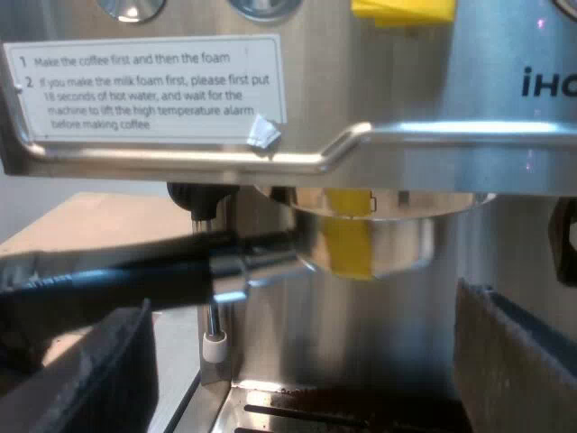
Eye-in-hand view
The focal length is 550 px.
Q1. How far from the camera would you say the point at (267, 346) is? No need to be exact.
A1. 12 in

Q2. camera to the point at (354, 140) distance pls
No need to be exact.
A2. 5 in

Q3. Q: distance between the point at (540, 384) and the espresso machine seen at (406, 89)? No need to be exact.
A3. 3 in

